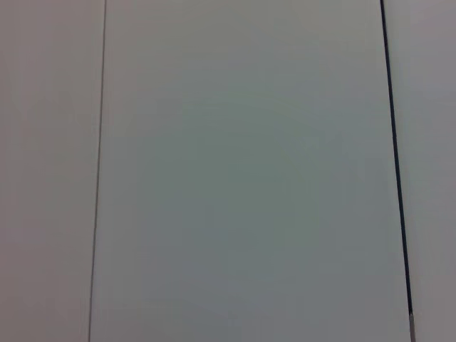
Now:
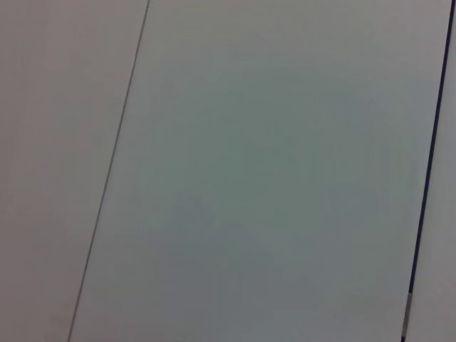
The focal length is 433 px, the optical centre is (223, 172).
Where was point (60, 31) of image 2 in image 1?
[22, 123]
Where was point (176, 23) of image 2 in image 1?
[131, 93]
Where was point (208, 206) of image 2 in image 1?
[197, 265]
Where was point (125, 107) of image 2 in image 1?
[97, 184]
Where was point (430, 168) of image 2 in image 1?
[400, 185]
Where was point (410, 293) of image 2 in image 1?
[410, 314]
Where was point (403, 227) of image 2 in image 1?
[389, 248]
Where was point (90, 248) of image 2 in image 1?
[89, 332]
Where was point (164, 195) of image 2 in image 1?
[153, 263]
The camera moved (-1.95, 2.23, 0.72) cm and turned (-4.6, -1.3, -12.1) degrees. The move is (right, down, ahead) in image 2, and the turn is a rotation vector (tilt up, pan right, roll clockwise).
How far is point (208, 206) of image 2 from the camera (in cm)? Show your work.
Match in image 1: (197, 265)
Lens distortion: small
Corrected for the turn = (197, 265) rotated by (4.6, 1.3, 12.1) degrees = (192, 223)
Parallax in y = 223 − 206 = 17 px
Pixels from centre = 223 − 172 = 51 px
Depth = (focal length × move down − pixels from centre × move ahead) / parallax = (433 × 2.23 − 51 × 0.72) / 17 = (965.59 − 36.72) / 17 = 928.87 / 17 = 54.6 cm
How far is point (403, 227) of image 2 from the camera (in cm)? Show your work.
Match in image 1: (389, 248)
Lens distortion: small
Corrected for the turn = (389, 248) rotated by (4.6, 1.3, 12.1) degrees = (382, 247)
Parallax in x = 382 − 403 = -21 px
Pixels from centre = 382 − 223 = 159 px
Depth = (focal length × move right − pixels from centre × move ahead) / parallax = (433 × (-1.95) − 159 × 0.72) / (-21) = (-844.35 − 114.48) / (-21) = -958.83 / (-21) = 45.7 cm
